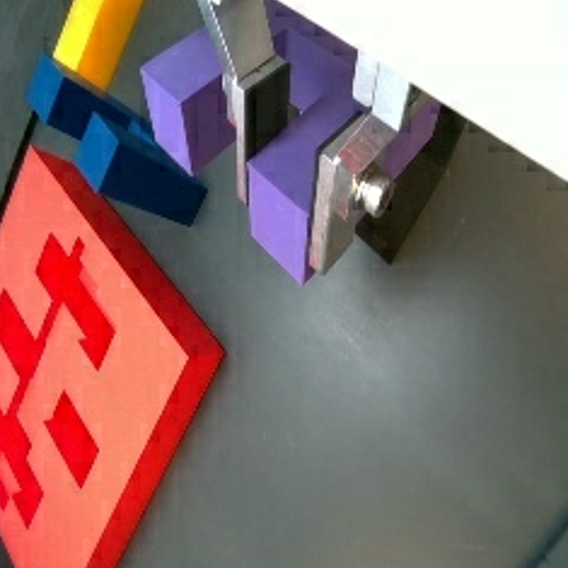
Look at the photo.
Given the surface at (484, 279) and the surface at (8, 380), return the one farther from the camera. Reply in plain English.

The surface at (8, 380) lies farther out.

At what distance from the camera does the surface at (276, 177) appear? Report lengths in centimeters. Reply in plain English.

It's 14.3 centimeters away.

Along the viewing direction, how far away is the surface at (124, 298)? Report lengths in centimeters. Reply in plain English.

Estimated at 28.8 centimeters.

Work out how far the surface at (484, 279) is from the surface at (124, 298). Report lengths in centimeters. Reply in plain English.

Around 25.5 centimeters.

